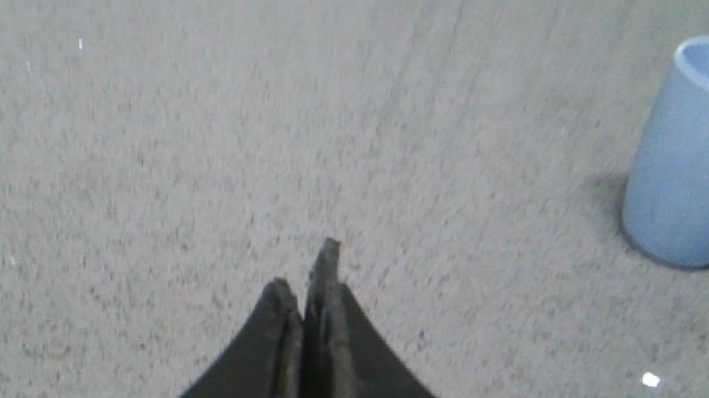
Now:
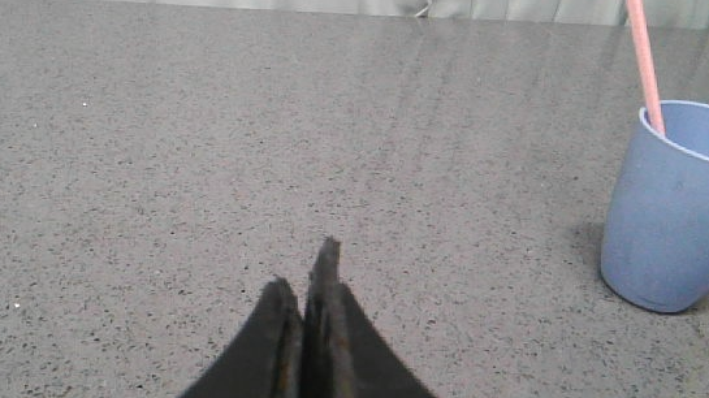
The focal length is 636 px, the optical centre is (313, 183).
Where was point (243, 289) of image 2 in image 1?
[249, 243]
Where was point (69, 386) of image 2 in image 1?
[68, 347]
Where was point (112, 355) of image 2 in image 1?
[113, 314]
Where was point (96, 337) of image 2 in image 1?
[96, 294]
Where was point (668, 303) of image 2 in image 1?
[691, 258]
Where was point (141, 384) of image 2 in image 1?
[143, 344]
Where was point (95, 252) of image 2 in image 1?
[94, 204]
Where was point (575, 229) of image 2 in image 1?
[596, 179]
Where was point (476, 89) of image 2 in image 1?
[494, 26]
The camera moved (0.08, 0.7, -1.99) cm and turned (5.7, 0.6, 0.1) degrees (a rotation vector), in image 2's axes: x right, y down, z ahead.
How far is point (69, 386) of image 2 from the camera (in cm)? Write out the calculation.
Same point in image 1: (68, 347)
Lens distortion: small
With the camera's turn undone = (68, 347) rotated by (-5.7, -0.6, -0.1) degrees = (53, 418)
Parallax in y = 418 - 386 = 32 px
Pixels from centre = 418 - 183 = 235 px
Depth = (focal length * move down - pixels from centre * move ahead) / parallax = (636 * 0.7 - 235 * (-1.99)) / 32 = (445.2 - (-467.65)) / 32 = 912.85 / 32 = 28.5 cm
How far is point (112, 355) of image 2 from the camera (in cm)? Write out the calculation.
Same point in image 1: (113, 314)
Lens distortion: small
With the camera's turn undone = (113, 314) rotated by (-5.7, -0.6, -0.1) degrees = (101, 383)
Parallax in y = 383 - 355 = 28 px
Pixels from centre = 383 - 183 = 200 px
Depth = (focal length * move down - pixels from centre * move ahead) / parallax = (636 * 0.7 - 200 * (-1.99)) / 28 = (445.2 - (-398)) / 28 = 843.2 / 28 = 30.1 cm
